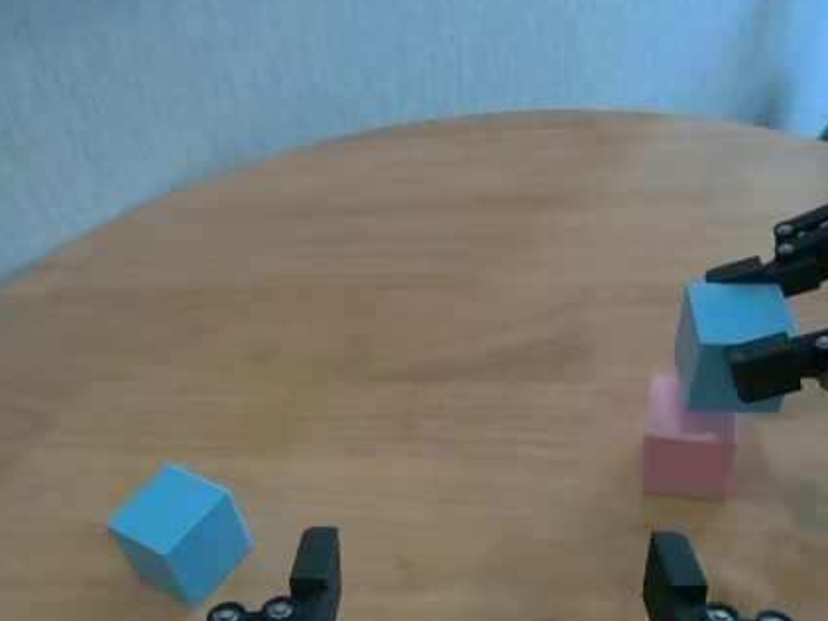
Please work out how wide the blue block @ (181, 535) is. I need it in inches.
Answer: 1.6
